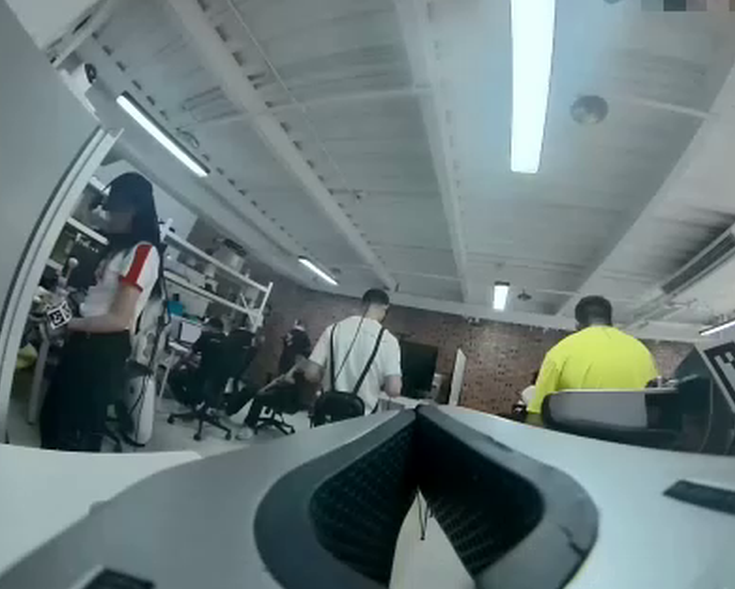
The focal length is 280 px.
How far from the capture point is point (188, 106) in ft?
7.859

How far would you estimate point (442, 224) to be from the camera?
125.54 inches

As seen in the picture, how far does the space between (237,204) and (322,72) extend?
2749mm

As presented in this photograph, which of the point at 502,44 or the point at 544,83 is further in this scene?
the point at 502,44

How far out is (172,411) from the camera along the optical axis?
283.5 centimetres

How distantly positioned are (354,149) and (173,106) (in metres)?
2.067

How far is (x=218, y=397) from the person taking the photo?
291.4 centimetres

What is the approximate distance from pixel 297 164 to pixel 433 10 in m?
1.945

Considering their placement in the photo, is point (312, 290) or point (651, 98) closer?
point (651, 98)

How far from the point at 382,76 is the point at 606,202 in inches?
85.96

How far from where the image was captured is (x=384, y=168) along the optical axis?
2565mm

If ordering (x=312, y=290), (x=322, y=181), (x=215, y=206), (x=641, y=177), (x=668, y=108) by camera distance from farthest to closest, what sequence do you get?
(x=312, y=290), (x=215, y=206), (x=322, y=181), (x=641, y=177), (x=668, y=108)

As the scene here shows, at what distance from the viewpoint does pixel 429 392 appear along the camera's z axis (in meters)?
4.194

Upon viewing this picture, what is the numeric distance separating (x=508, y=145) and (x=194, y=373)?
3.694m

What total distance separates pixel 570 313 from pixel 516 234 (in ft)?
8.279

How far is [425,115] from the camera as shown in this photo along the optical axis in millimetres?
1583

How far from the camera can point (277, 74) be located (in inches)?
71.05

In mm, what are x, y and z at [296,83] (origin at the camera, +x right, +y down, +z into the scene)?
(-610, -1587, 1868)

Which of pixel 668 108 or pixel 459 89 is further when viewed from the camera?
pixel 459 89

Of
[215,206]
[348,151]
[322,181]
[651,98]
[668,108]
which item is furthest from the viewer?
[215,206]

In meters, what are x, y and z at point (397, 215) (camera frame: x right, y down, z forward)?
(0.343, -0.941, 3.301)

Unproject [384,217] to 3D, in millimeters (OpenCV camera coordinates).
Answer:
(194, -954, 3449)

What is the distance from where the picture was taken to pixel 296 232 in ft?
15.741
